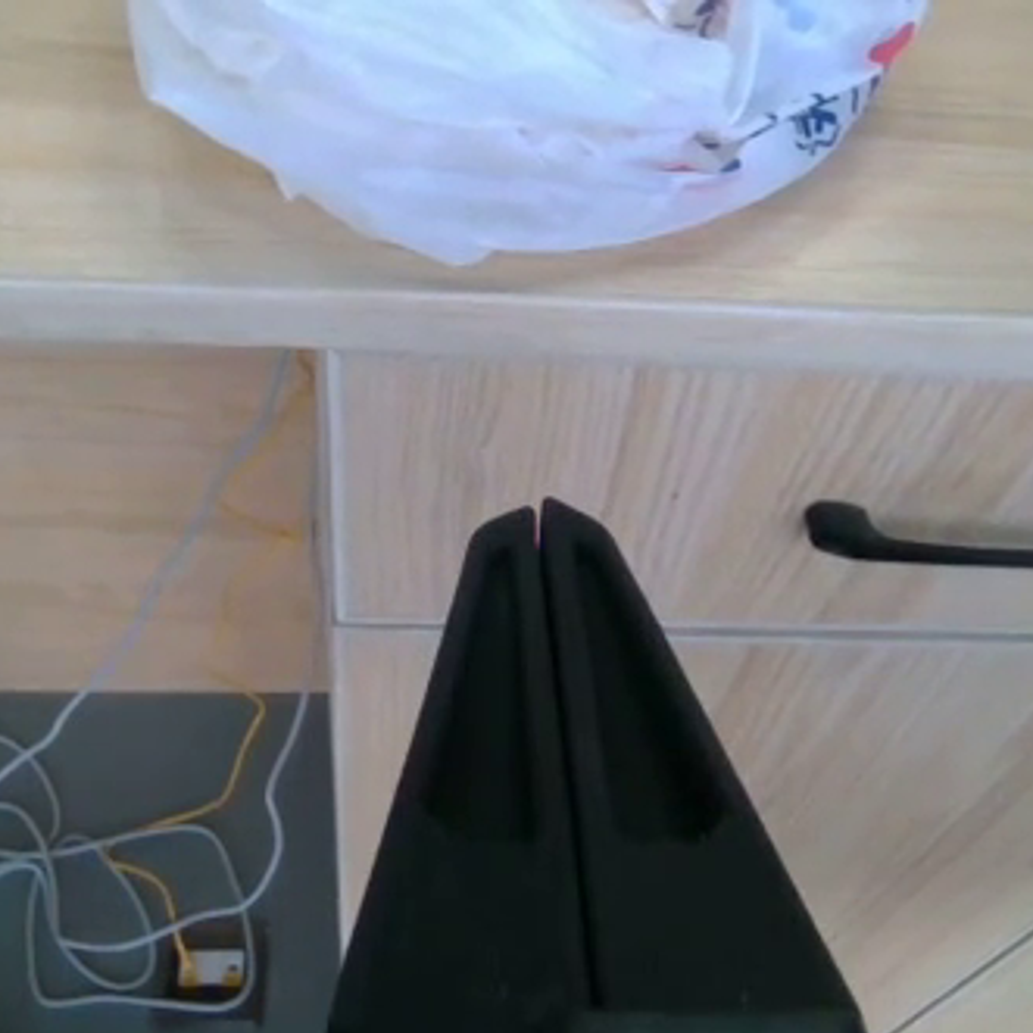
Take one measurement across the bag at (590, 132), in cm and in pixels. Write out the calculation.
Physical size ≈ 18.3 cm
Opposite edges: (204, 132), (844, 132)
Size in the image = 844 - 204 = 640 px
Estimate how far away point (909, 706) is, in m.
0.43
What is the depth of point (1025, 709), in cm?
43.9
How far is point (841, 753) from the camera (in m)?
0.46
